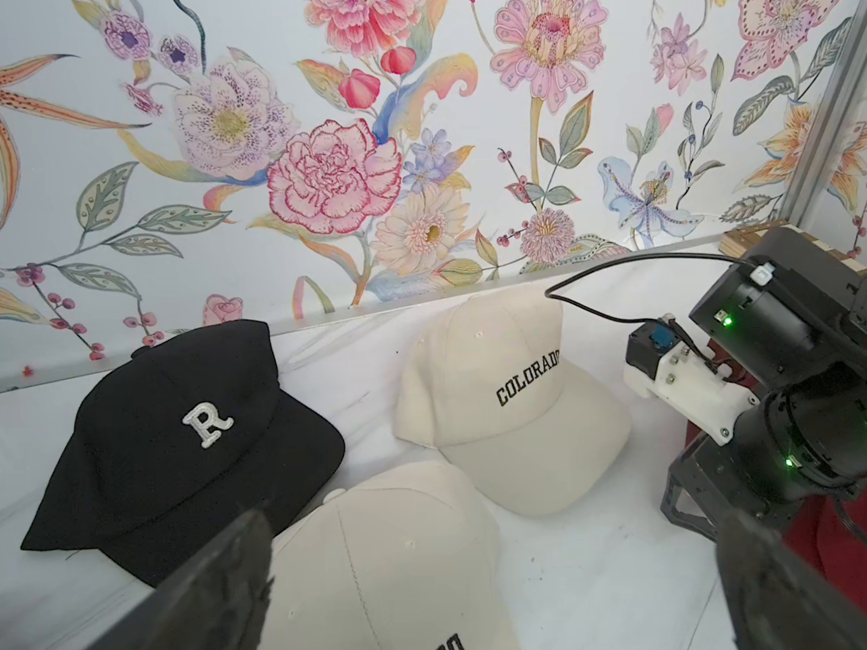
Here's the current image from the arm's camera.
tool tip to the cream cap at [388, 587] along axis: 0.088 meters
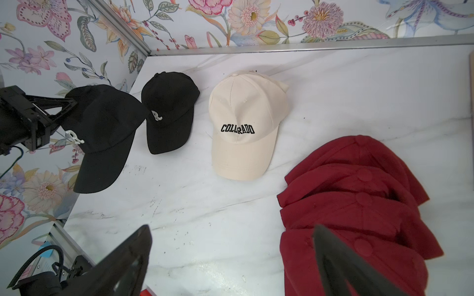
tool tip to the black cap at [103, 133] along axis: 0.249 meters
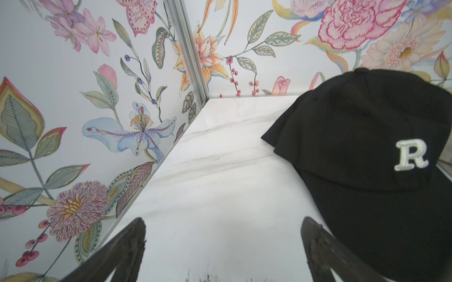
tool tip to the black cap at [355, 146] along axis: 0.099 meters
